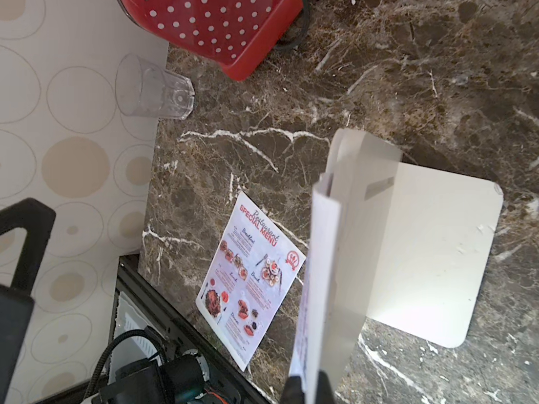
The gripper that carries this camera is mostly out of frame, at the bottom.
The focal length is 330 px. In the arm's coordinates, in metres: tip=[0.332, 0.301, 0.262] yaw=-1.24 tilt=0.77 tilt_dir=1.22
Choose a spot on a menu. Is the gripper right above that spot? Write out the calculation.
Menu: pixel (257, 262)
Going straight down, the gripper lands at: (473, 266)
Error right in the picture ≈ -0.273 m
Error up in the picture ≈ -0.027 m
Picture right, in the arm's axes = (cos(yaw), sin(yaw)) = (cos(-1.24), sin(-1.24)) = (0.325, -0.946)
Picture up, in the arm's axes = (-sin(yaw), cos(yaw)) = (0.946, 0.325)
Move = error right · picture right + error up · picture up = -0.273 · (0.325, -0.946) + (-0.027) · (0.946, 0.325) = (-0.114, 0.249) m
New position = tip + move = (0.332, 0.301) + (-0.114, 0.249) = (0.218, 0.550) m
Length of the move = √((-0.114)² + 0.249²) = 0.274 m
Lined up (within 0.02 m)? 0.274 ≥ 0.02, so no
